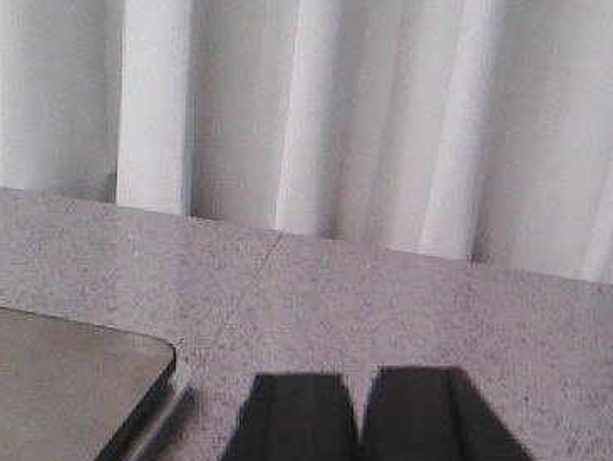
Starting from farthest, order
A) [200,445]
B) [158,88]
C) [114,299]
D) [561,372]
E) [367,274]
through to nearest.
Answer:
[158,88] > [367,274] > [114,299] > [561,372] > [200,445]

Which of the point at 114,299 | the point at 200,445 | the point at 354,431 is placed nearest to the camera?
the point at 354,431

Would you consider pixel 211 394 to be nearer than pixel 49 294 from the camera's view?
Yes

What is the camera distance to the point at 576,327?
610 mm

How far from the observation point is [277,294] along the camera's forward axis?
0.61 m

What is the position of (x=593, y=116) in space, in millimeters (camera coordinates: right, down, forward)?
(237, -94, 672)

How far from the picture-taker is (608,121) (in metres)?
0.67

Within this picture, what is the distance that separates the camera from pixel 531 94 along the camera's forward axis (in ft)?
2.22

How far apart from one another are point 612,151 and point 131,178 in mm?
419

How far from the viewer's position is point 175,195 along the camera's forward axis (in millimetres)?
737

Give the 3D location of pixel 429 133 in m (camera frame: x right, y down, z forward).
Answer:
(0.105, -0.083, 0.699)

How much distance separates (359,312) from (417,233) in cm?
15.4

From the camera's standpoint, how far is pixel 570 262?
0.71 meters

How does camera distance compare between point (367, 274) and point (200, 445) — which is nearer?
point (200, 445)

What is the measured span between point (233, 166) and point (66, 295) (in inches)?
8.74

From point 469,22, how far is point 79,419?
42.3 centimetres

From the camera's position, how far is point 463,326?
0.59m

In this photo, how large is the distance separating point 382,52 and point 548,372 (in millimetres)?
301

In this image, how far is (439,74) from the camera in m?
0.68

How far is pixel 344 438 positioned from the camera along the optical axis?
0.309ft

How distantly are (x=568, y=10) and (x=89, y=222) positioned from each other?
43.1cm

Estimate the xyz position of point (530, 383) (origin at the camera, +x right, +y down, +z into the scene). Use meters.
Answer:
(0.144, 0.098, 0.529)
